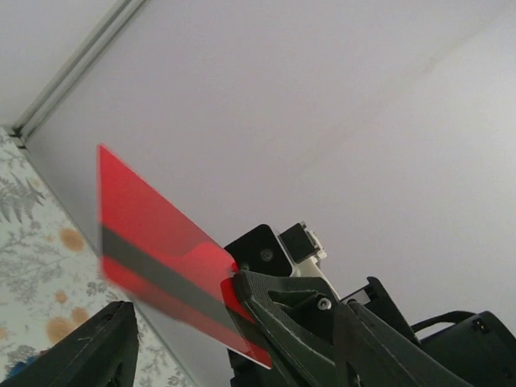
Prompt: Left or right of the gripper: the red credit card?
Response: left

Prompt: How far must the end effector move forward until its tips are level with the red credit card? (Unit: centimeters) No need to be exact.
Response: 2

